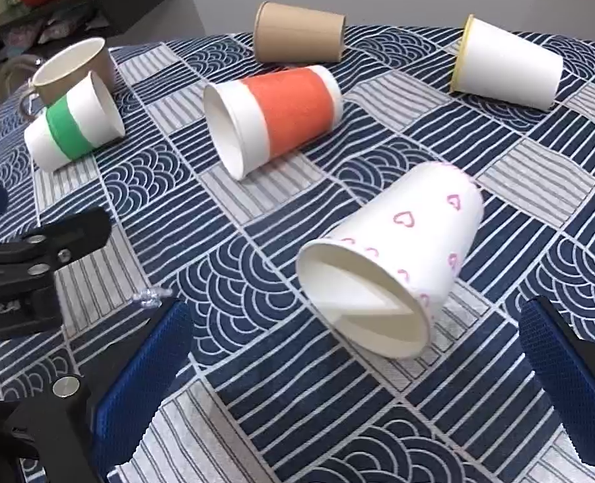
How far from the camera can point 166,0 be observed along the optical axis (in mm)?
990

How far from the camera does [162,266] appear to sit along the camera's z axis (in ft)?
0.879

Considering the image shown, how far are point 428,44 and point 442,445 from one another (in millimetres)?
400

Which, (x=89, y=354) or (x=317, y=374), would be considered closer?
(x=317, y=374)

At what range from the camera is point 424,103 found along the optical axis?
0.330 meters

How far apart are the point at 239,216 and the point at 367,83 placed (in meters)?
0.186

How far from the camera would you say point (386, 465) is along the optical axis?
17.1 cm

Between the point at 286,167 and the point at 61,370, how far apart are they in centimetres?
22.3

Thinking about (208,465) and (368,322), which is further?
(368,322)

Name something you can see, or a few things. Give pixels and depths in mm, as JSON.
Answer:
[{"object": "heart-printed cup", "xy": [394, 255], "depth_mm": 161}]

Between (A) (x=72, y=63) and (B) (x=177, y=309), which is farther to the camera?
(A) (x=72, y=63)

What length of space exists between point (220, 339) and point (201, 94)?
0.901ft

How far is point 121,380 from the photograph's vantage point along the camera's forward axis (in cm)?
8.1

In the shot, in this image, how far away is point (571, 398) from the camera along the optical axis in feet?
0.247

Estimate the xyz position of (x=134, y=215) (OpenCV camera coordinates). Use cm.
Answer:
(-12.9, -1.7, 30.3)

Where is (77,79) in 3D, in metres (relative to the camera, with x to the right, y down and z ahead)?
(-0.242, -0.161, 0.364)

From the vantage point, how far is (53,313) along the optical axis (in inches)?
4.30

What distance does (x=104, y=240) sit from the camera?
0.171 meters
